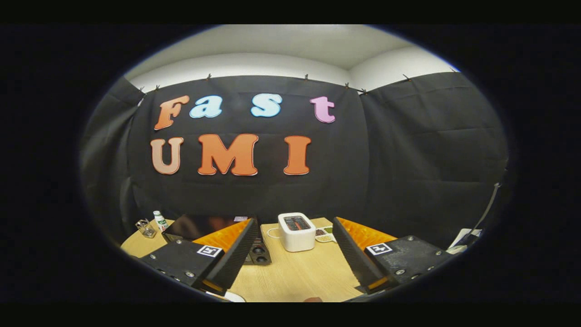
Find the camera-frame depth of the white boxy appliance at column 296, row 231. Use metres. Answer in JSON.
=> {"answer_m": 0.510}
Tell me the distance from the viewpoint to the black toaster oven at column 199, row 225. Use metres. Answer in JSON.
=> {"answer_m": 0.447}
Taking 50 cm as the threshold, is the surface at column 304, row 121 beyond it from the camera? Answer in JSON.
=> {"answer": true}
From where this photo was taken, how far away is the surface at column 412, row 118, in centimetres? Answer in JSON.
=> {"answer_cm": 70.0}
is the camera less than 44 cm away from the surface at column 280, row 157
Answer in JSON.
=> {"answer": false}
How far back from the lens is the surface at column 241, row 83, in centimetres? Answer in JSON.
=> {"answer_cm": 81.3}
